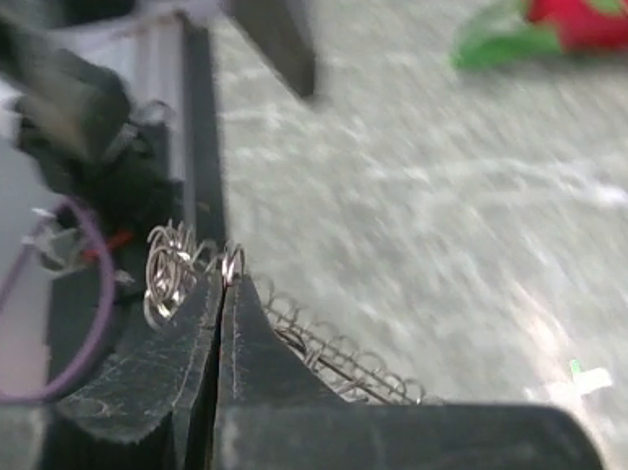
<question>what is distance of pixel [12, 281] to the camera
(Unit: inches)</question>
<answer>roughly 21.7 inches</answer>
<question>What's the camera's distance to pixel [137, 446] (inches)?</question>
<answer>roughly 1.7 inches</answer>
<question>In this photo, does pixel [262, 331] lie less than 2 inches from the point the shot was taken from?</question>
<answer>nope</answer>
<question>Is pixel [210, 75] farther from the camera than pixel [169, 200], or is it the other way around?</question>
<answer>pixel [210, 75]</answer>
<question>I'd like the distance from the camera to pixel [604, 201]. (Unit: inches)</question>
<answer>roughly 16.7 inches</answer>
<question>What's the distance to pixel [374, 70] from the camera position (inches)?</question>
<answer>roughly 22.4 inches</answer>
